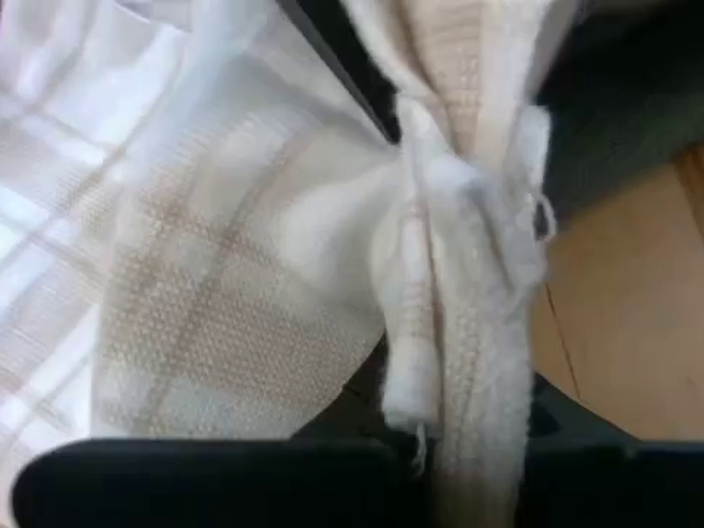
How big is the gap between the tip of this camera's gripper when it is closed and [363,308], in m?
0.022

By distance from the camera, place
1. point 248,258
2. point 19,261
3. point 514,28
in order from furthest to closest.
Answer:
1. point 19,261
2. point 248,258
3. point 514,28

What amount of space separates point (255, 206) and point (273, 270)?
2.0 centimetres

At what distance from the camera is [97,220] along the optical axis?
165 mm

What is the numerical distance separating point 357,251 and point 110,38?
0.484 feet

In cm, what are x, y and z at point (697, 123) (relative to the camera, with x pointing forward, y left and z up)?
(11.4, -8.8, 3.6)

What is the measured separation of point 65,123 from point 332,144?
11.6cm

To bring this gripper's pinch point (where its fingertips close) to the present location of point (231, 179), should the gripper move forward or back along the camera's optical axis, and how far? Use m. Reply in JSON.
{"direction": "forward", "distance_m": 0.031}

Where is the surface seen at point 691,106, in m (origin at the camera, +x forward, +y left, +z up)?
(0.115, -0.087, 0.041)

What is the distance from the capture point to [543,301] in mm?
120

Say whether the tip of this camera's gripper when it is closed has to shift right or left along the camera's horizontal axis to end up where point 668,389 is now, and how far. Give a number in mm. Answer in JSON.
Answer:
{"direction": "right", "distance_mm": 53}

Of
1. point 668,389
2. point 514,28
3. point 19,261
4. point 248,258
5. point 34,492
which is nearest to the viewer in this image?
point 34,492

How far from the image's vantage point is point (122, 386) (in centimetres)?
12.4

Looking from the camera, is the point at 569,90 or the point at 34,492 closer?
the point at 34,492

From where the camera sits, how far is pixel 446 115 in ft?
0.266

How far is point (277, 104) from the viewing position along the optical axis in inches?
5.87

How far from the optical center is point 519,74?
0.078 meters

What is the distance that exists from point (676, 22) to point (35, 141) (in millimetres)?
222

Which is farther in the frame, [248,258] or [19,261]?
[19,261]

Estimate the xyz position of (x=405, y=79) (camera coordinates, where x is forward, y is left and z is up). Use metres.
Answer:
(0.081, -0.009, 0.032)

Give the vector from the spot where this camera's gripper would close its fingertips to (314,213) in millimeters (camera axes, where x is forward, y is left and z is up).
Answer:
(21, 28, 34)

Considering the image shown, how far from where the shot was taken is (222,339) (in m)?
0.125

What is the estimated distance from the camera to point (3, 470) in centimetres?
14.1

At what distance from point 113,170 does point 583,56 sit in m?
0.154

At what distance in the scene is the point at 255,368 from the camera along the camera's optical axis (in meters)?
0.122

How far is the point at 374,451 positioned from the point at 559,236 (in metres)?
0.107

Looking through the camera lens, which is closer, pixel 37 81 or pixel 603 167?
pixel 603 167
